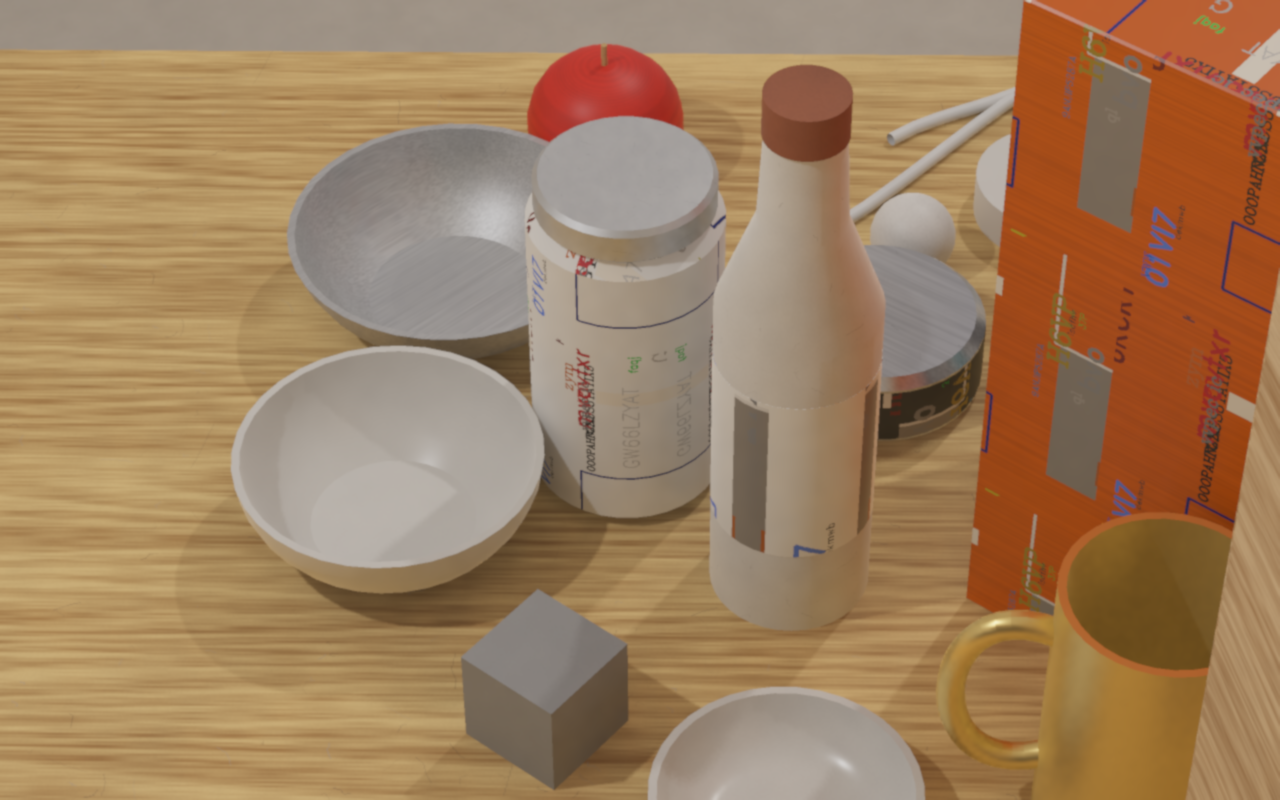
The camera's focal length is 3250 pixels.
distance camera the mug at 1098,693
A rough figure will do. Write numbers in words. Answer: One hundred six centimetres.
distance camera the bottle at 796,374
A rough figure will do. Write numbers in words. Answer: One hundred eleven centimetres.
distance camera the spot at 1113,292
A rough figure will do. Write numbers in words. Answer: One hundred seven centimetres.
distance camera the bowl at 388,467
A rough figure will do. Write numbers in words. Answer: One hundred twenty-six centimetres.
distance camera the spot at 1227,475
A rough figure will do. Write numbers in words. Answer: One hundred eight centimetres.
